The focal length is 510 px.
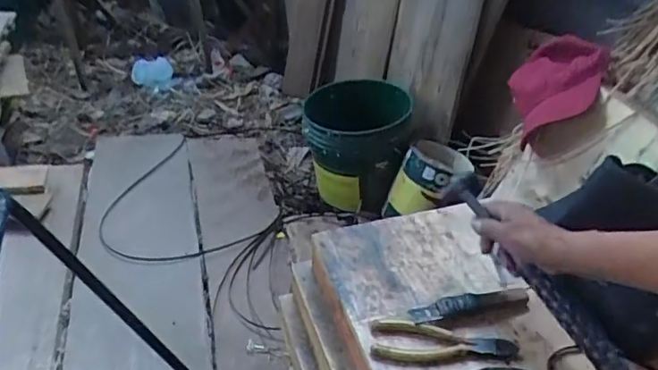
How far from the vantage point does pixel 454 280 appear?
695mm

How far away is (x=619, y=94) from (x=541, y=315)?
0.375 m

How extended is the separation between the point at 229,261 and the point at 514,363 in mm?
705

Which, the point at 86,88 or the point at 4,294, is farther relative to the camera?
the point at 86,88

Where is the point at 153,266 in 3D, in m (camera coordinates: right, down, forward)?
(-0.375, 0.175, 1.082)

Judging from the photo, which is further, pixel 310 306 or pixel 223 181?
pixel 223 181

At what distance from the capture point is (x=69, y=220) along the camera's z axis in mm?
1234

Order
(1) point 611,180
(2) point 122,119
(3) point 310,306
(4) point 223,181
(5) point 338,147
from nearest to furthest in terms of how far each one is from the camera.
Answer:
(1) point 611,180 < (3) point 310,306 < (5) point 338,147 < (4) point 223,181 < (2) point 122,119

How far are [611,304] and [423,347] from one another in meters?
0.221

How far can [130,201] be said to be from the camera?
53.78 inches

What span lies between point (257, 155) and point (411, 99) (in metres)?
0.498

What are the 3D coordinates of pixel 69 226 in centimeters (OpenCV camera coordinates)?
(-62.8, 10.0, 122.4)

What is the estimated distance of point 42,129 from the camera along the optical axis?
182.8 cm

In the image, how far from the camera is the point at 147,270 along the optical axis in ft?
3.498

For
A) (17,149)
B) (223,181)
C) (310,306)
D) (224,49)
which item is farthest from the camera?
(224,49)

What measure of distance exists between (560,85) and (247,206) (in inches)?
33.64

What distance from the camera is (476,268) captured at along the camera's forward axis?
2.335ft

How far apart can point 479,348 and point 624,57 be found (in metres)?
0.557

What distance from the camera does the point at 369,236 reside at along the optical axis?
0.754 metres

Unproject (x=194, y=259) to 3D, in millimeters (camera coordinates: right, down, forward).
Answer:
(-301, 167, 1132)

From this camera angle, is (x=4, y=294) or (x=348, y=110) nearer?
(x=4, y=294)

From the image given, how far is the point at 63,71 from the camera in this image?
215.3 cm

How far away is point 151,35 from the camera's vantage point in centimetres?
241.6
